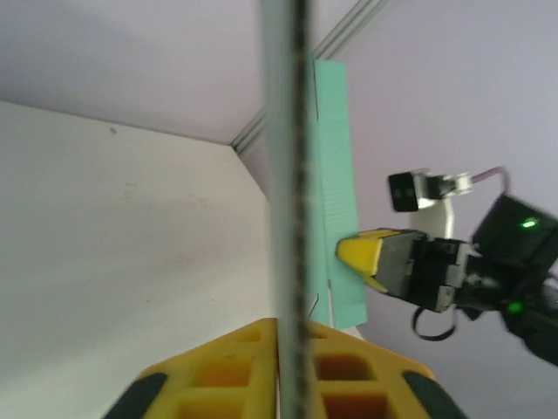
Could you estimate how far the spot at pixel x=344, y=44 is from the camera?
(1) 746 mm
(2) 2572 mm
(3) 4777 mm
(4) 1385 mm
(1)

What depth would a depth sensor at the camera report for the spot at pixel x=249, y=166?
(1) 1877 mm
(2) 880 mm
(2)

Quick one: depth of the spot at pixel x=98, y=54?
(1) 250 mm
(2) 452 mm
(2)

Based on this photo, what's the distance between the spot at pixel x=223, y=17 and the spot at pixel x=513, y=306?
(1) 892 mm
(2) 162 mm
(3) 504 mm
(4) 285 mm
(3)

Depth to the spot at pixel x=119, y=219, please.
(1) 463 mm
(2) 293 mm
(1)

The spot at pixel x=249, y=166 and the spot at pixel x=119, y=219: distance?
(1) 849 mm
(2) 1573 mm
(3) 247 mm
(4) 458 mm
(4)

